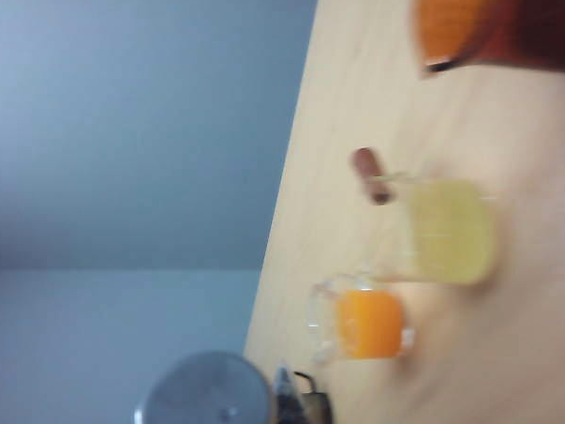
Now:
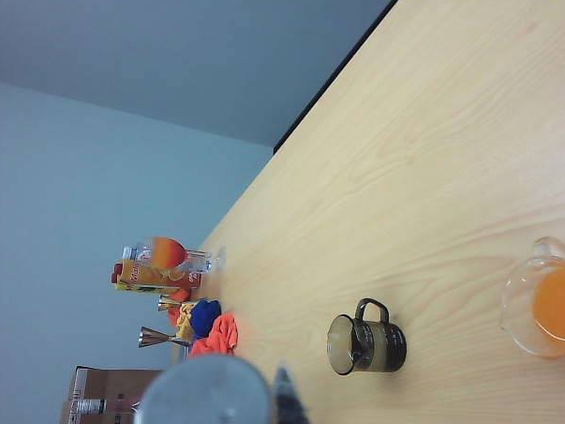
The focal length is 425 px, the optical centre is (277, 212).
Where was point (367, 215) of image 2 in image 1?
[301, 301]
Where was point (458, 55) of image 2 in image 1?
[316, 159]
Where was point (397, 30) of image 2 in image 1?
[295, 151]
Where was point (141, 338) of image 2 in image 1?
out of view
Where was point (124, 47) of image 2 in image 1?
[163, 216]
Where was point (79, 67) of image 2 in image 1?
[130, 241]
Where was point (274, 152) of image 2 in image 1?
hidden
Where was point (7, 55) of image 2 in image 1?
[73, 246]
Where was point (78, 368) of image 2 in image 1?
out of view
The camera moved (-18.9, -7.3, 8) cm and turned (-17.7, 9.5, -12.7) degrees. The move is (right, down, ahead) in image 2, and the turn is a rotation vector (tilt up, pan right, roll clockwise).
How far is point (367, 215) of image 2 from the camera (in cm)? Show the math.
Same point in image 1: (301, 301)
Lens distortion: small
Without the rotation = (301, 301) rotated by (17.7, -9.5, 12.7) degrees = (225, 164)
Disparity in x = 225 - 367 = -142 px
Pixels from centre = 225 - 277 = -52 px
Depth = (focal length · move right - pixels from centre · move ahead) / disparity = (425 · (-18.9) - (-52) · 8) / (-142) = (-8032.5 - (-416)) / (-142) = -7616.5 / (-142) = 53.6 cm
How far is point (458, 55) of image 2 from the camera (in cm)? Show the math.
Same point in image 1: (316, 159)
Lens distortion: small
Without the rotation = (316, 159) rotated by (17.7, -9.5, 12.7) degrees = (273, 20)
Disparity in x = 273 - 458 = -185 px
Pixels from centre = 273 - 277 = -4 px
Depth = (focal length · move right - pixels from centre · move ahead) / disparity = (425 · (-18.9) - (-4) · 8) / (-185) = (-8032.5 - (-32)) / (-185) = -8000.5 / (-185) = 43.2 cm
